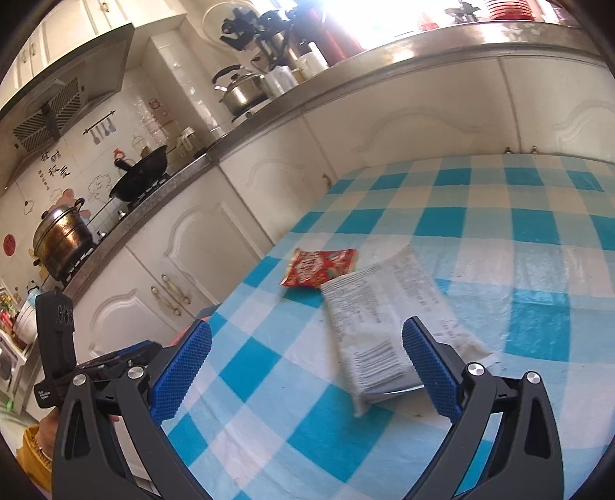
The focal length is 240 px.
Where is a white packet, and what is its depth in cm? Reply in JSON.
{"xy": [379, 327], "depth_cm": 15.5}
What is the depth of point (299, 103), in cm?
40.2
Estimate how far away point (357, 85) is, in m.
0.332
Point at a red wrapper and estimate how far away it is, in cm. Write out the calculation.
Location: (321, 267)
Edges: (318, 250), (318, 288)
Size in the image = 288 − 250 = 38 px
True size ≈ 4.2 cm
Depth = focal length × true size / size in the image = 240 × 4.2 / 38 = 26.5 cm
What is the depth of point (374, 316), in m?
0.166
